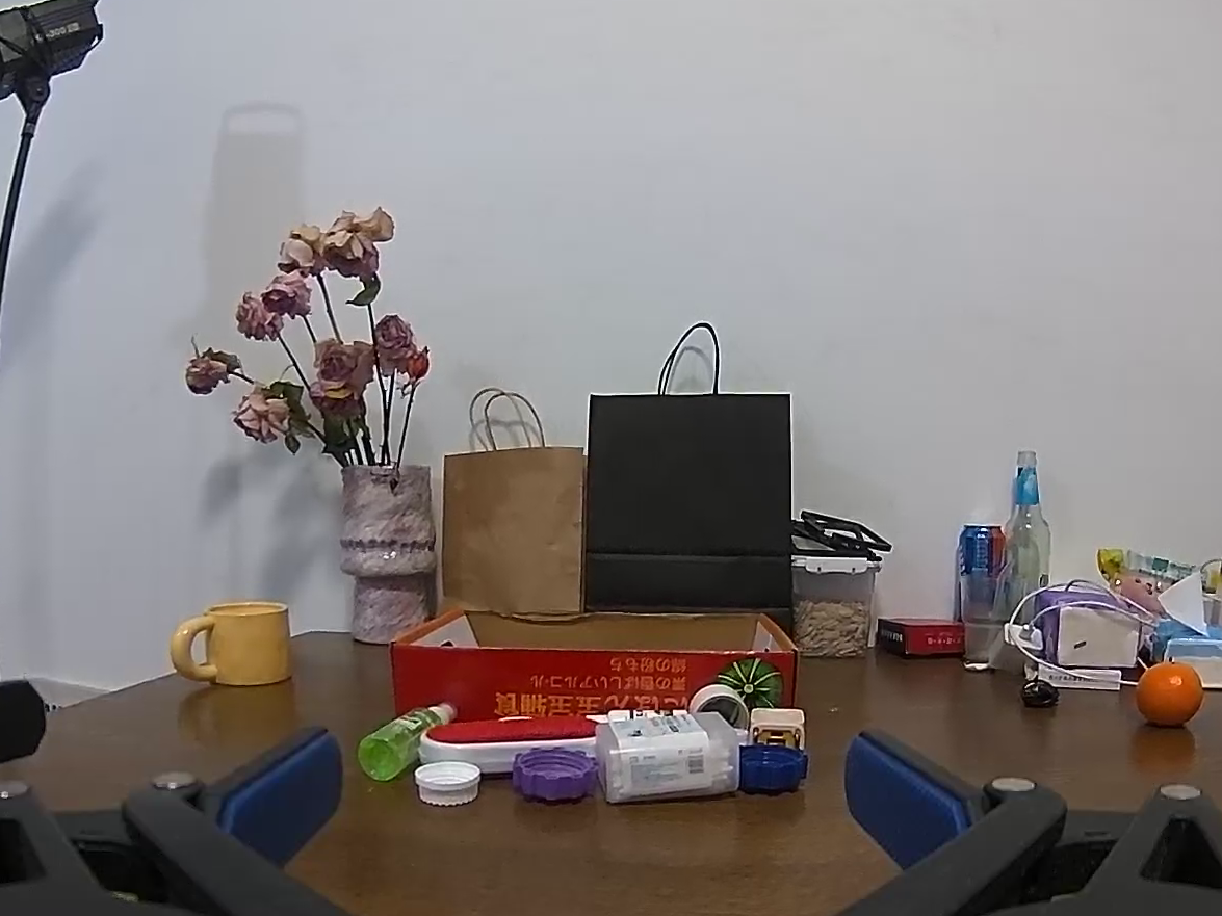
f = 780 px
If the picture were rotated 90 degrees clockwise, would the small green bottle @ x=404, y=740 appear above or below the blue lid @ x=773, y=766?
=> above
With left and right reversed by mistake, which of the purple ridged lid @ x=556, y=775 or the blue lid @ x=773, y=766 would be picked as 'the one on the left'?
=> the blue lid
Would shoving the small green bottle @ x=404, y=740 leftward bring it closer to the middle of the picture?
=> no
